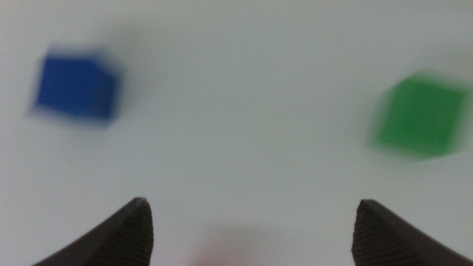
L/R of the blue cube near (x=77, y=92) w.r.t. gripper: left
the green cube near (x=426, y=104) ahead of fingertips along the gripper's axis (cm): 15.0
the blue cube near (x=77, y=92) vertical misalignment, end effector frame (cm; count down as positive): -0.7
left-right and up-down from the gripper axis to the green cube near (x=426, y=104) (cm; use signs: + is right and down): (13.8, -0.1)
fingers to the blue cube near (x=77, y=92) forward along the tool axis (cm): 16.5
